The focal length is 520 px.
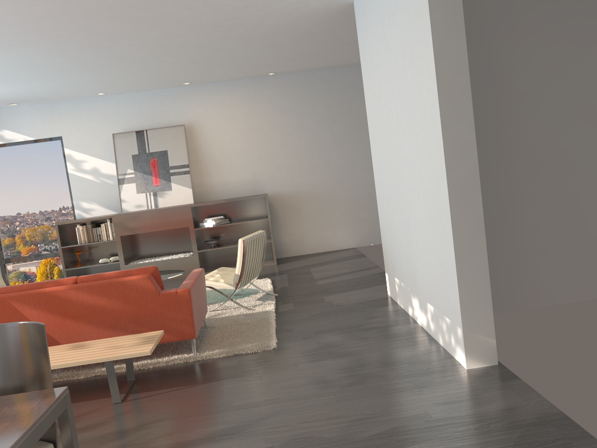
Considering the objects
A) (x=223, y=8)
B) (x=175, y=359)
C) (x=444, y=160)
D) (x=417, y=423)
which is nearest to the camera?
(x=417, y=423)

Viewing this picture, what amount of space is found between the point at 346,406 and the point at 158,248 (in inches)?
227

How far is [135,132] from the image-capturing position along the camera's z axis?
341 inches

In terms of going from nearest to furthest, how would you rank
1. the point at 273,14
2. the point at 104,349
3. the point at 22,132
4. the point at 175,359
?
the point at 104,349 < the point at 175,359 < the point at 273,14 < the point at 22,132

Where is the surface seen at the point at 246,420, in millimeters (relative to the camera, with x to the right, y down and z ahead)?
(-320, 1231, 3170)

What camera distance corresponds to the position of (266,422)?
10.2 feet

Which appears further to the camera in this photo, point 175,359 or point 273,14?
point 273,14

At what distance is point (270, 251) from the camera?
8954 millimetres

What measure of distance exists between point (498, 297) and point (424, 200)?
1.31m

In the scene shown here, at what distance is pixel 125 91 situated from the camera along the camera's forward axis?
28.0ft

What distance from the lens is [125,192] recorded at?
8551 mm

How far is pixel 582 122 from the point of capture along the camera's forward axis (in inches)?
176

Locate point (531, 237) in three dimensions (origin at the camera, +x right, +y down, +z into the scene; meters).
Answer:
(2.04, 0.15, 4.52)

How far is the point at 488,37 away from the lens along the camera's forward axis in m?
4.35

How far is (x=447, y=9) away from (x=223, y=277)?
380 cm

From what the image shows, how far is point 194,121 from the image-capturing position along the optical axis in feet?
29.0

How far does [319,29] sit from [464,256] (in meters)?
3.97

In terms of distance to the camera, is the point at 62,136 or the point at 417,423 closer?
the point at 417,423

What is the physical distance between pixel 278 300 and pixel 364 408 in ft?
9.98

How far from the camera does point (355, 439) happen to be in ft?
9.13

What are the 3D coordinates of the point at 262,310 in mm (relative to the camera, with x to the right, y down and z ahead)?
(-386, 982, 5573)

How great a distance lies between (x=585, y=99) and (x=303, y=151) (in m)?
5.14
